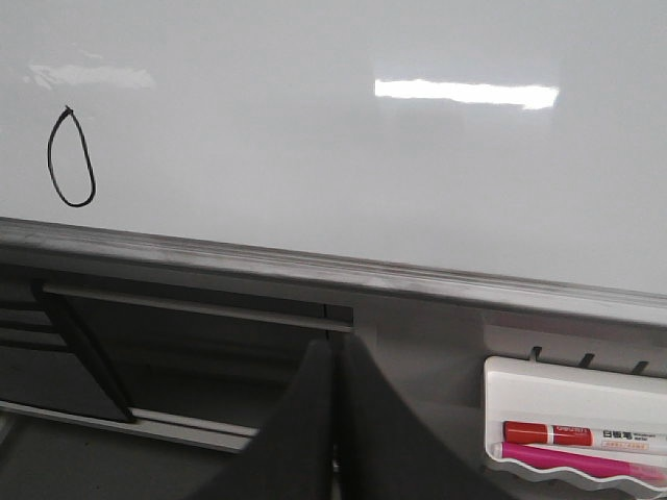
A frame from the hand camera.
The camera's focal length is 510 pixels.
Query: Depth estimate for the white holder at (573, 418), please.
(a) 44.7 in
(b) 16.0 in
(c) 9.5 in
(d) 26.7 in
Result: b
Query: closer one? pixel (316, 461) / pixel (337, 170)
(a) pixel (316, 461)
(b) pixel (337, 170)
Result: a
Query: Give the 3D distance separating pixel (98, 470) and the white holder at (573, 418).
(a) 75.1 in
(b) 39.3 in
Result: b
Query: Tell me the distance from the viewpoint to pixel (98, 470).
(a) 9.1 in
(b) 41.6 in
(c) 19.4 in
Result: b
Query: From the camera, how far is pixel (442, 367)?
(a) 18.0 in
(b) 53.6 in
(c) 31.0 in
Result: a
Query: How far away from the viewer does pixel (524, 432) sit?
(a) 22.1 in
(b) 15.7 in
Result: b
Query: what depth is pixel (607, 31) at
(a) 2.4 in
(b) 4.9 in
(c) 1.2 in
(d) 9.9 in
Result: d
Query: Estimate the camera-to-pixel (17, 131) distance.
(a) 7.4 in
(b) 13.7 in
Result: b
